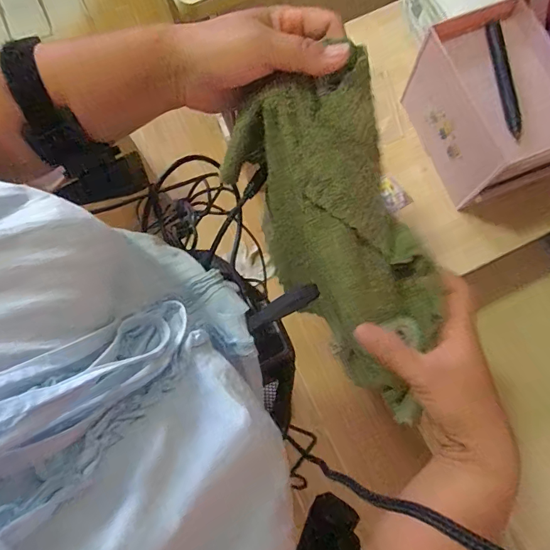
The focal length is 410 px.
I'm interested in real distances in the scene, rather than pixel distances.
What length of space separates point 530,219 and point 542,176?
0.051m

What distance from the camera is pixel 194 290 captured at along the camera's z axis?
309 mm

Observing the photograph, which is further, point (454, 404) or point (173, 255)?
point (173, 255)

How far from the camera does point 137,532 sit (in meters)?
0.148

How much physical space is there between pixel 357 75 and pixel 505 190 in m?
0.296

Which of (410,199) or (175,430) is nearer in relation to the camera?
(175,430)

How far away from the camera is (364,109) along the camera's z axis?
275mm

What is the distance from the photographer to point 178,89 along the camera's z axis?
28.5cm

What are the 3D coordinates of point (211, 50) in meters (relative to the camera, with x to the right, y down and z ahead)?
(-0.041, -0.144, 0.263)

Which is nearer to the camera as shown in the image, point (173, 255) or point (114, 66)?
point (114, 66)

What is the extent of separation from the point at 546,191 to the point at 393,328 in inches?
11.79

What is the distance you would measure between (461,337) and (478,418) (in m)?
0.054

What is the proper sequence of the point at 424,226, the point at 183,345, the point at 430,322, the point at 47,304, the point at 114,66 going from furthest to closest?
the point at 424,226 → the point at 430,322 → the point at 114,66 → the point at 183,345 → the point at 47,304

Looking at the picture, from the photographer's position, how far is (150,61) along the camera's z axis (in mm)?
269

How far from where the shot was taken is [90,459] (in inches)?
6.22

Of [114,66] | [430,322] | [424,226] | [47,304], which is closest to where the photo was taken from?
[47,304]

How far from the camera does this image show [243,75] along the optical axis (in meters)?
0.269

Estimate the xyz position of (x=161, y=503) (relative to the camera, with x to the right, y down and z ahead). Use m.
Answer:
(-0.045, 0.090, 0.162)

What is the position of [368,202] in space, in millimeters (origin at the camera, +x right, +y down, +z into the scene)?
(64, -50, 282)

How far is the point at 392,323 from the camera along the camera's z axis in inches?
12.13

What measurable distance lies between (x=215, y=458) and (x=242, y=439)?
0.023 m

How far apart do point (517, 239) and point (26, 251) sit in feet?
1.557

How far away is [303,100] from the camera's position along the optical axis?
0.897 feet
